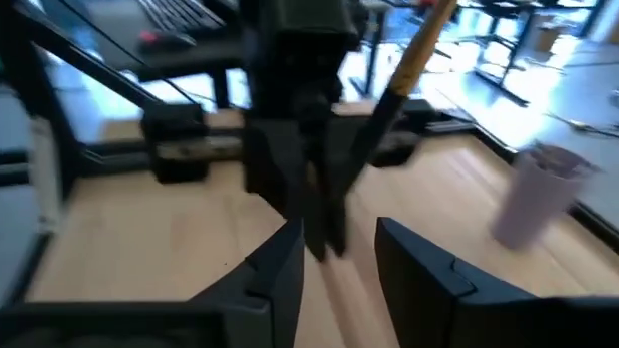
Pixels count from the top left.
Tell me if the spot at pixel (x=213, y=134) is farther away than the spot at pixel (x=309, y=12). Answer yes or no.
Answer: yes
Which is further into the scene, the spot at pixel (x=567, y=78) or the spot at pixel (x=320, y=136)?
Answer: the spot at pixel (x=567, y=78)
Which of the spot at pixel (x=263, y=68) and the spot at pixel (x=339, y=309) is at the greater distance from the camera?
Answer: the spot at pixel (x=339, y=309)
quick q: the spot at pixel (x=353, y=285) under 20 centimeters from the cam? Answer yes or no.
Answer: no
